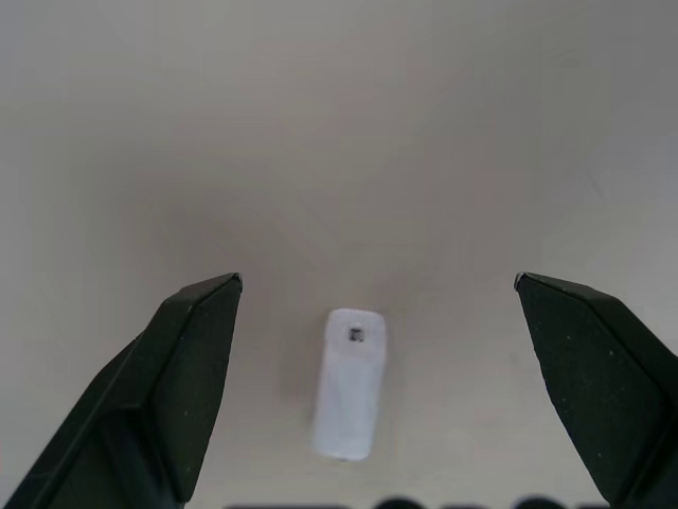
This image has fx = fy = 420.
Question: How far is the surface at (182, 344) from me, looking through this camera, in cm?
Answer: 6.7

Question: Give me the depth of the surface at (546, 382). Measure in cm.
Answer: 9.1

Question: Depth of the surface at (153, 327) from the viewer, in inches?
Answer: 2.7

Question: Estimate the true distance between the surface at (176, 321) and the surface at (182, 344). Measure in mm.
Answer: 5

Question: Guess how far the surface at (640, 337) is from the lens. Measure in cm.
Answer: 6.8

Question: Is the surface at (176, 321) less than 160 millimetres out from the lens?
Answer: Yes.

